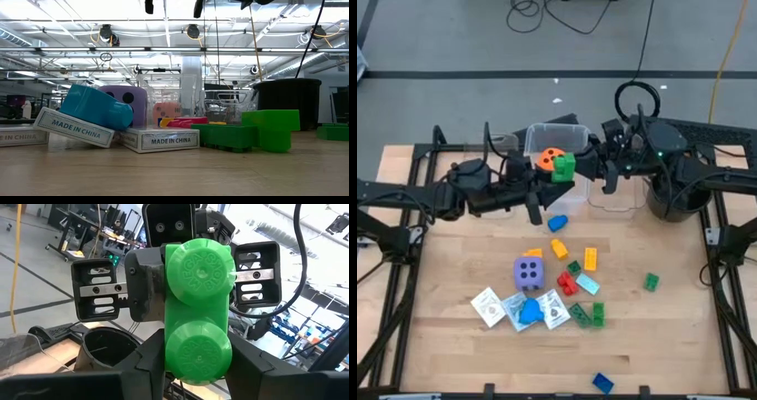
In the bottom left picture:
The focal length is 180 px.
Any idea how wide the brick at <198, 310> is? 2.9cm
length the brick at <198, 310> please 6.1cm
So how far away from us is the brick at <198, 310> in this picture? 8.1cm
